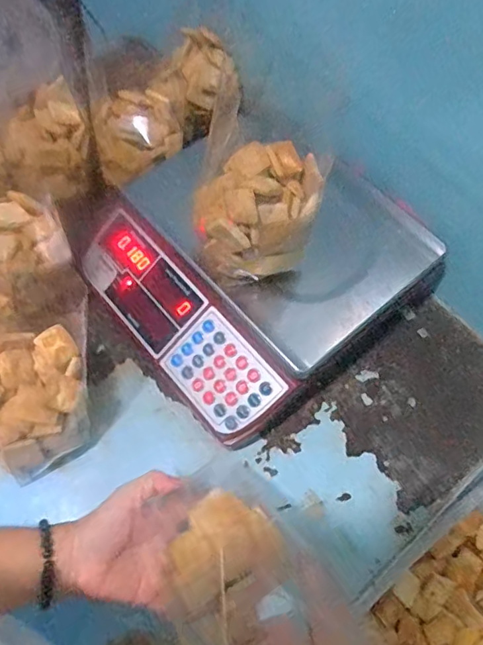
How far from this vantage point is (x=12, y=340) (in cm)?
48.7

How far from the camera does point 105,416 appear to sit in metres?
0.572

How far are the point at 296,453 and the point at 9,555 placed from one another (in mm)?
294

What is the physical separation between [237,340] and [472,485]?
0.310m

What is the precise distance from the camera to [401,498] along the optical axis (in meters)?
0.551

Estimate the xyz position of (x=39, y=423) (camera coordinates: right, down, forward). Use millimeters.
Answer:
(-185, 93, 474)

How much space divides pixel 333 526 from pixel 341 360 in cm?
18.5

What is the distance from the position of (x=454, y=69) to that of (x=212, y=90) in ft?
1.048

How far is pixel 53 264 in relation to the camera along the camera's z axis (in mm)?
559

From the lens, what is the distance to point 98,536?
0.427m

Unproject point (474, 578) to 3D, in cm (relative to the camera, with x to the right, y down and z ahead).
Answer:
(30.3, 33.3, 67.3)

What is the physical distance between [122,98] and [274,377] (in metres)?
0.380

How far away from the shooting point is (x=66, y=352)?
495mm

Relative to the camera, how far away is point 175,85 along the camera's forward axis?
676mm

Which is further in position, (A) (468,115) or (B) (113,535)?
(A) (468,115)

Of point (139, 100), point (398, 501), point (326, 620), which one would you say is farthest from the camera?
point (139, 100)

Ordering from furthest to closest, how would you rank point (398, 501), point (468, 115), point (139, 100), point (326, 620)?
point (468, 115)
point (139, 100)
point (398, 501)
point (326, 620)

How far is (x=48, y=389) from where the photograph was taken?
0.482 m

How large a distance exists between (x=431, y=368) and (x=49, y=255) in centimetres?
45.8

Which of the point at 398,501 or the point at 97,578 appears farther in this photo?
the point at 398,501

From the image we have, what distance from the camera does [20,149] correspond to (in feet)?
1.986

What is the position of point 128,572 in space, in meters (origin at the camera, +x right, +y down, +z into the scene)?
(-0.096, 0.212, 0.439)

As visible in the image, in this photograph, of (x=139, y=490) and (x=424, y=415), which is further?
(x=424, y=415)
